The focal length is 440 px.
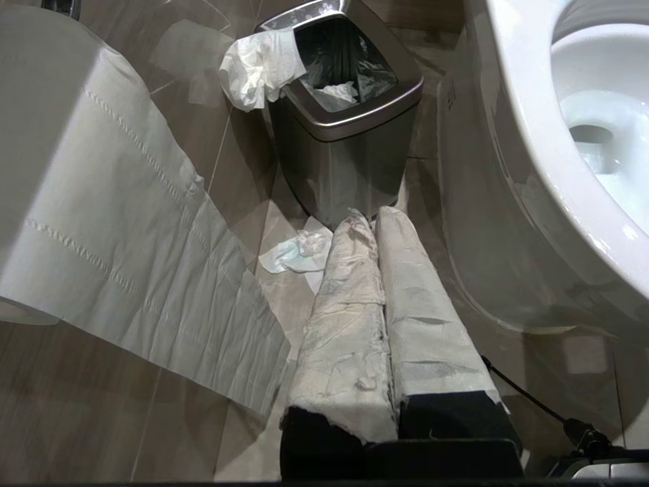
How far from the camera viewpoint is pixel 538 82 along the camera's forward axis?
0.38m

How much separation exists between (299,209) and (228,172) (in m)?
0.23

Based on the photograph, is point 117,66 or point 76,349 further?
point 76,349

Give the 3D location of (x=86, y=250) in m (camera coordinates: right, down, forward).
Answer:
(-0.084, 0.003, 0.156)

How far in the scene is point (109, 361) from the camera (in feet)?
1.11

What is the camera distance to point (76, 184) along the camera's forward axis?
149mm

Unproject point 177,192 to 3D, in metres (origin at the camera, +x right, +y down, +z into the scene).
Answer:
(-0.071, -0.024, 0.212)

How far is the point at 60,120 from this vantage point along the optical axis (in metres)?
0.14

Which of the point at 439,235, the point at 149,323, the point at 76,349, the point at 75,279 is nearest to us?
the point at 75,279

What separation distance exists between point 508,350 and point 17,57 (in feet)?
2.33

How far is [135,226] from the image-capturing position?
0.18 meters

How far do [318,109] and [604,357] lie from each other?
1.909 feet

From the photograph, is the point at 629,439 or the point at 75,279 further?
the point at 629,439

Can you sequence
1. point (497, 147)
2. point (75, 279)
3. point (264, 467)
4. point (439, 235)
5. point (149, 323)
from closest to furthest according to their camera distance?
point (75, 279) < point (149, 323) < point (497, 147) < point (264, 467) < point (439, 235)

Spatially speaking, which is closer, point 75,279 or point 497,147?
point 75,279

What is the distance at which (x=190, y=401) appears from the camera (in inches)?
19.94

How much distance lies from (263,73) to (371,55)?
0.16 m

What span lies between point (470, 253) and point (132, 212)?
60.3cm

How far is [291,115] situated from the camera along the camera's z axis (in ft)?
1.83

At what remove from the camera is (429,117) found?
919mm

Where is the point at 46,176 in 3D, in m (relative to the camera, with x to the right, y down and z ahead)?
(-0.088, -0.021, 0.139)

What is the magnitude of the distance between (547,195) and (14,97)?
34.3cm

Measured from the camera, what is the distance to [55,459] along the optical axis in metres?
0.29
